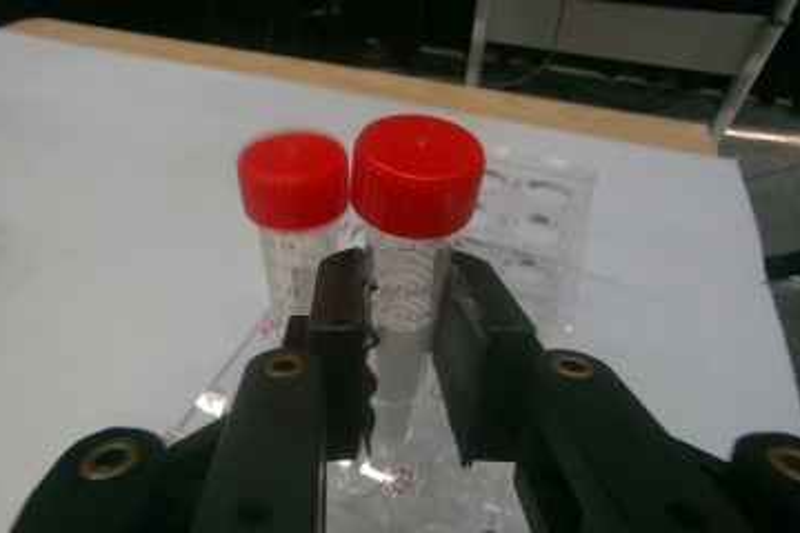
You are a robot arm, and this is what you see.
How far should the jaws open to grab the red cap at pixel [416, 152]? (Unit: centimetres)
1.6

